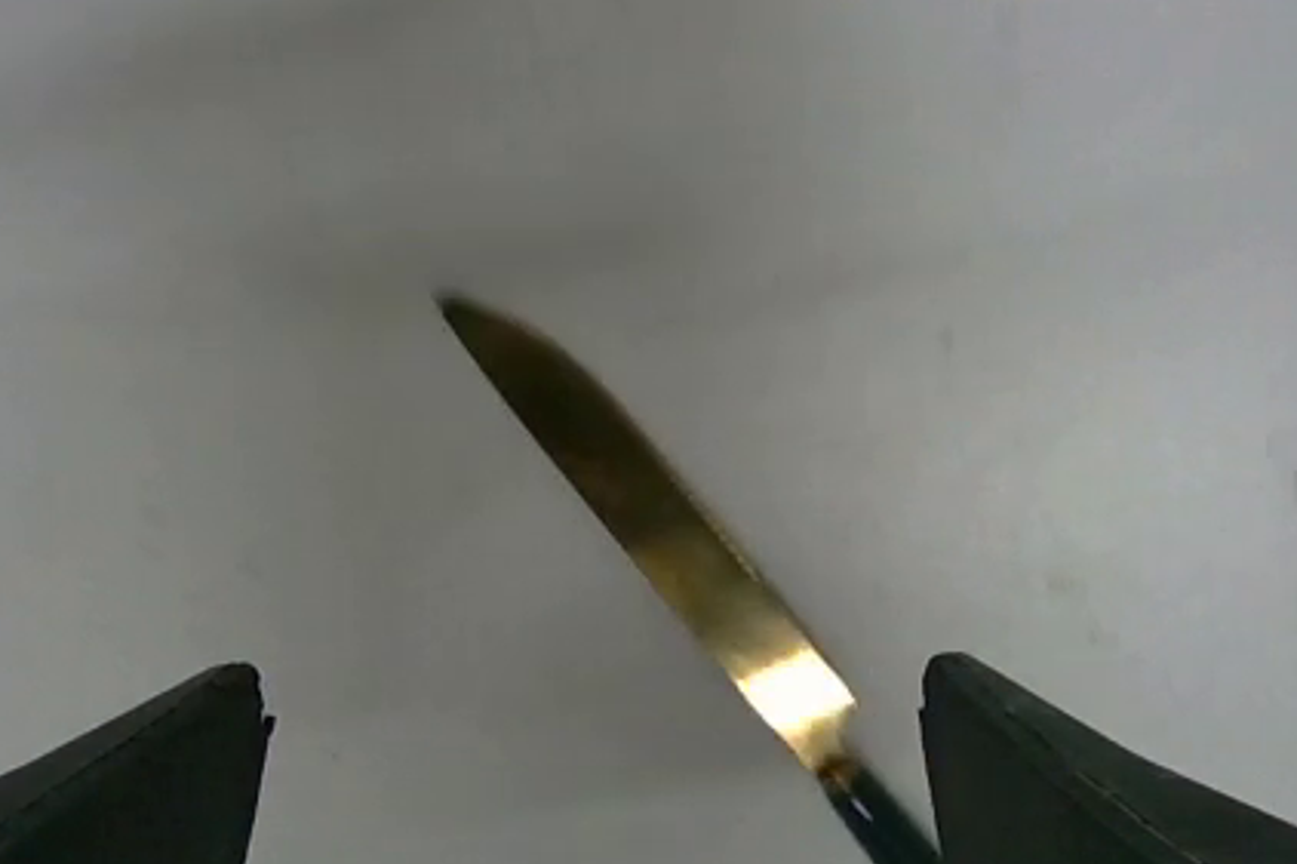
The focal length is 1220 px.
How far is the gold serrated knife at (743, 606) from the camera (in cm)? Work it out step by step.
Real span ~ 1.7 cm
Opposite edges: (699, 642), (769, 587)
Span in the image = sqrt((769 - 699)**2 + (642 - 587)**2) = 89 px
Depth = focal length * real span / span in the image = 1220 * 1.7 / 89 = 23.3 cm
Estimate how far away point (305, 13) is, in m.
0.179
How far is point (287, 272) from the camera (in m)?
0.197
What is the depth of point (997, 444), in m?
0.204
